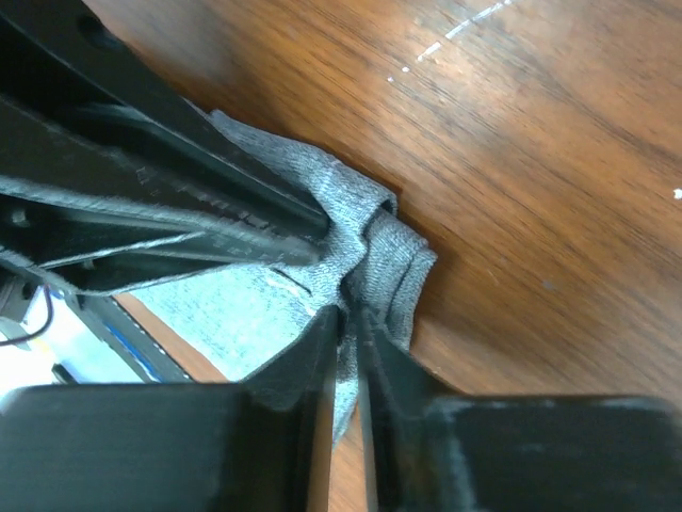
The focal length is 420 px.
Between the point at x=258, y=82 and the point at x=612, y=367, the one lying at greater depth is the point at x=258, y=82.
Between the point at x=174, y=262 and the point at x=252, y=438, the one lying at greater depth is the point at x=174, y=262.
Between the point at x=526, y=309 and the point at x=448, y=53, the one lying at greater depth is the point at x=526, y=309.
Looking through the camera, the point at x=255, y=186 is about 12 centimeters away.
The 3D distance between the point at x=174, y=262 and the point at x=612, y=367 comes to 13 centimeters.
